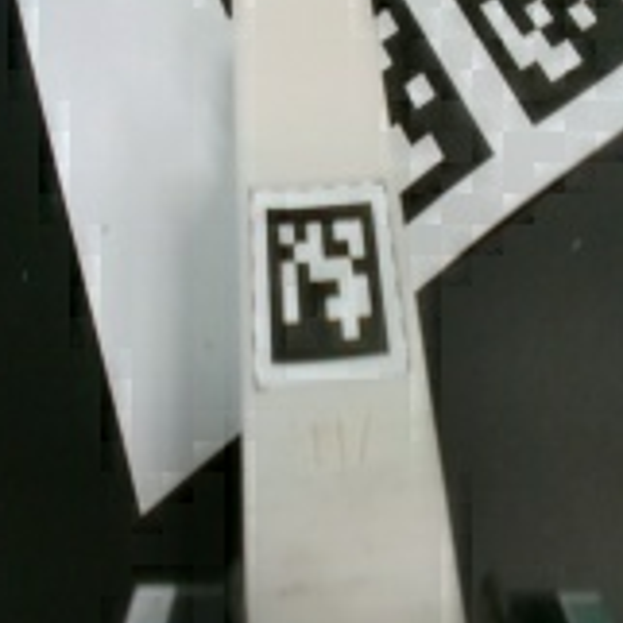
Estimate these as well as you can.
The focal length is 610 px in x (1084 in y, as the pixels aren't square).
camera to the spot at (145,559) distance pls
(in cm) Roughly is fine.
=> I'd estimate 12cm.
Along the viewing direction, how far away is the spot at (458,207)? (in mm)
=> About 153mm.
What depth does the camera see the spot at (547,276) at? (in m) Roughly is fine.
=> 0.15m, roughly.
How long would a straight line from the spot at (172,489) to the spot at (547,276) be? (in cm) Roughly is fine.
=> That's roughly 9cm.
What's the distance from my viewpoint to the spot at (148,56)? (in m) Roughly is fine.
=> It's 0.17m away.
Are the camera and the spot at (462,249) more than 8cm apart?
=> Yes
